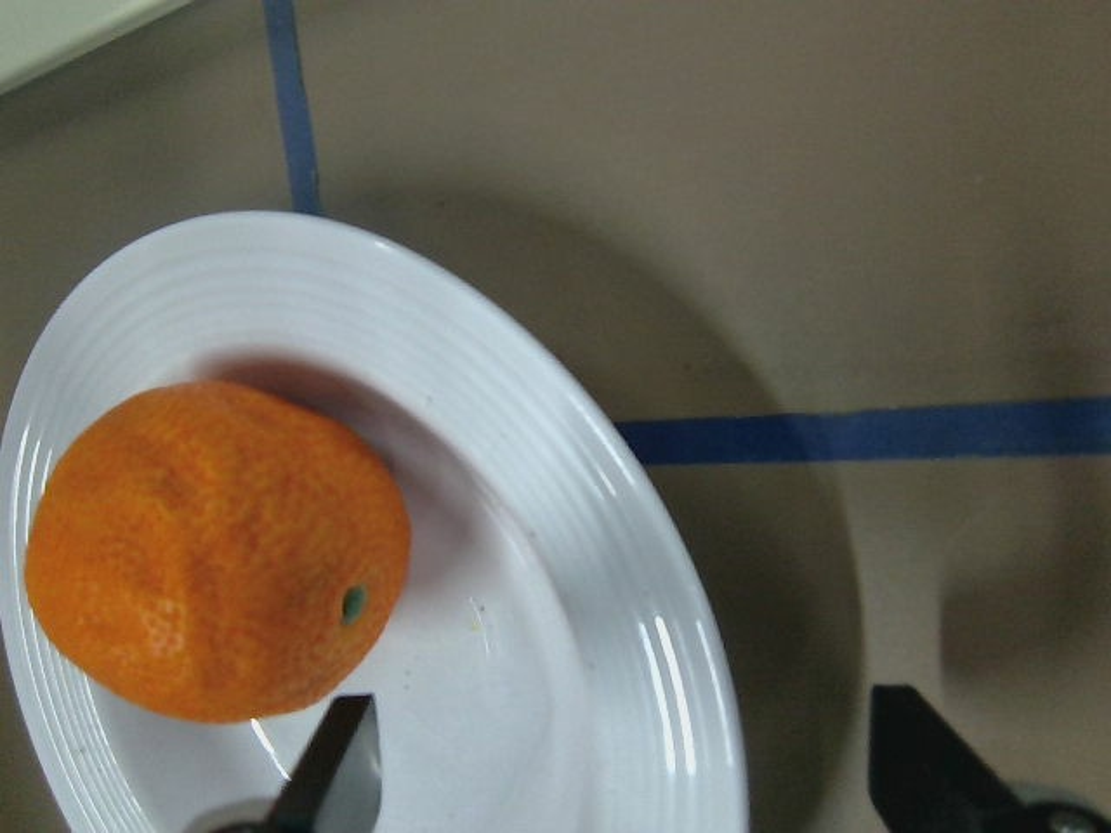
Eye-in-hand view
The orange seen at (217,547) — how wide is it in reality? roughly 0.074 m
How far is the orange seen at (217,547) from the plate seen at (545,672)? roughly 0.078 m
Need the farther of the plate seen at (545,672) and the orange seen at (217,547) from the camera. the plate
